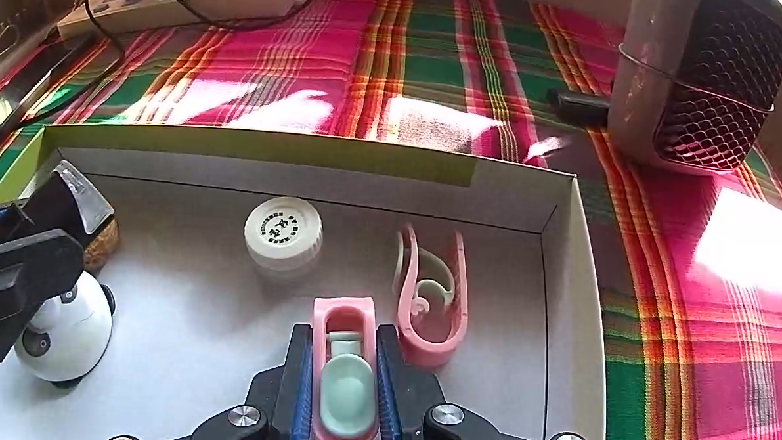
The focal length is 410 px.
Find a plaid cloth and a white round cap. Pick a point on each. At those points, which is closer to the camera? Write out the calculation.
Plaid cloth: pixel (467, 67), depth ~ 23.6 cm
White round cap: pixel (282, 230), depth ~ 13.5 cm
Compare the depths: 13.5 < 23.6
Closer to the camera: white round cap
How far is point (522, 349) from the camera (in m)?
0.126
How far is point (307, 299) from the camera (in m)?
0.141
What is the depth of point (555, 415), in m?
0.106
